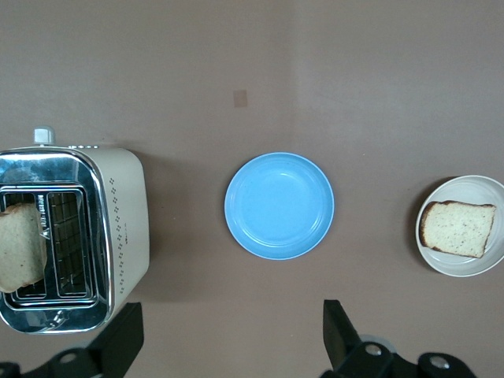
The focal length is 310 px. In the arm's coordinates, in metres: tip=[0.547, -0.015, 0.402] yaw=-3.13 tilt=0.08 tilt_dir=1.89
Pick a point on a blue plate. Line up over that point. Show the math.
Blue plate: pixel (279, 204)
Going straight down, the gripper lands at: (243, 191)
Gap right in the picture ~ 0.065 m
Gap up in the picture ~ -0.026 m
Picture right, in the arm's axes = (cos(yaw), sin(yaw)) = (cos(-3.13), sin(-3.13)) = (-1.000, -0.012)
Picture up, in the arm's axes = (-sin(yaw), cos(yaw)) = (0.012, -1.000)
Move = gap right * picture right + gap up * picture up = 0.065 * (-1.000, -0.012) + (-0.026) * (0.012, -1.000) = (-0.065, 0.025) m
Target = tip + move = (0.547, -0.015) + (-0.065, 0.025) = (0.482, 0.010) m
Length of the move = sqrt((-0.065)**2 + 0.025**2) = 0.070 m
Already lined up (within 0.02 m)? 0.070 >= 0.02, so no
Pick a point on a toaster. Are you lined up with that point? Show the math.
Toaster: pixel (87, 189)
Going straight down, the gripper lands at: (243, 191)
Gap right in the picture ~ -0.193 m
Gap up in the picture ~ 0.035 m
Picture right, in the arm's axes = (cos(yaw), sin(yaw)) = (cos(-3.13), sin(-3.13)) = (-1.000, -0.012)
Picture up, in the arm's axes = (-sin(yaw), cos(yaw)) = (0.012, -1.000)
Move = gap right * picture right + gap up * picture up = -0.193 * (-1.000, -0.012) + 0.035 * (0.012, -1.000) = (0.193, -0.033) m
Target = tip + move = (0.547, -0.015) + (0.193, -0.033) = (0.740, -0.048) m
Length of the move = sqrt(0.193**2 + (-0.033)**2) = 0.196 m
Lined up (within 0.02 m)? 0.196 >= 0.02, so no
